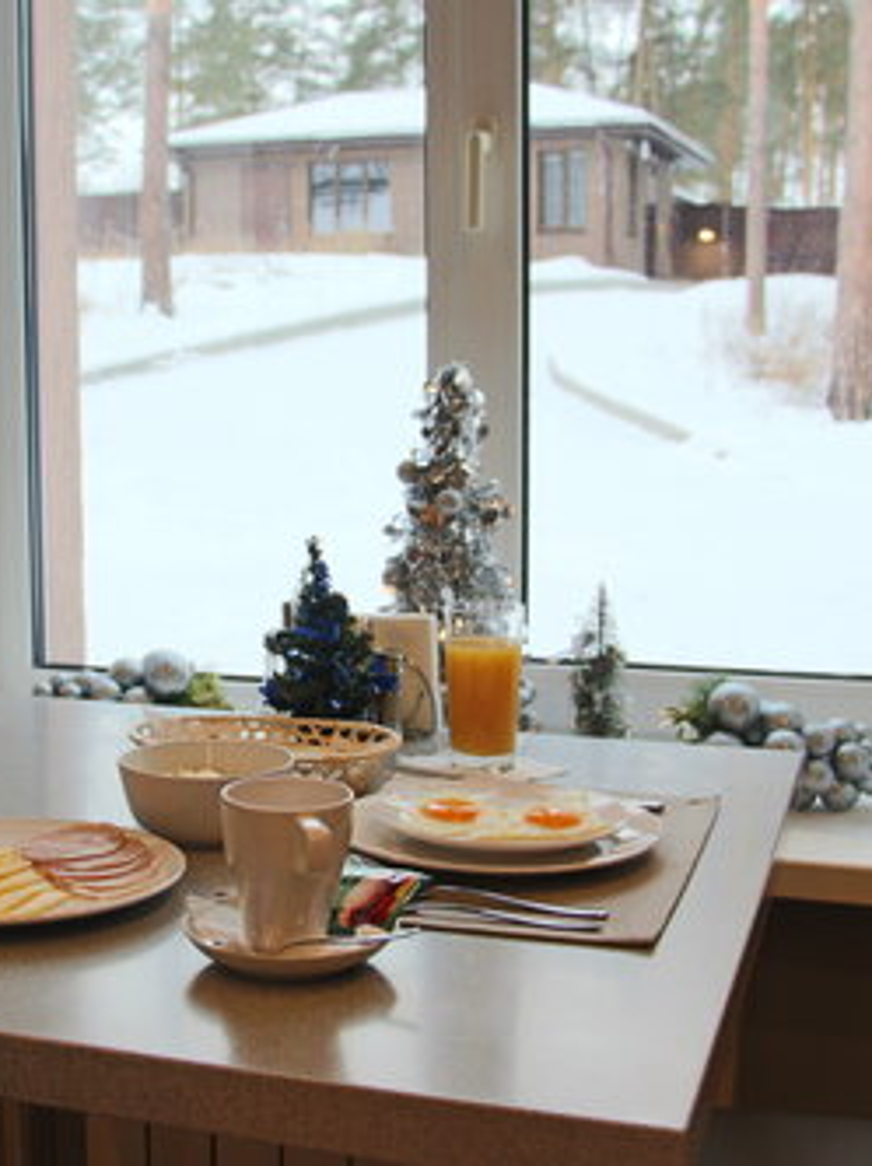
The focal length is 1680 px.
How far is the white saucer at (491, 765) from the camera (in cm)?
168.0
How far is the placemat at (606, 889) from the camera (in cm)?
127.1
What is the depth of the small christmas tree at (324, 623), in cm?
170.0
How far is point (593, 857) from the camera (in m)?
1.33
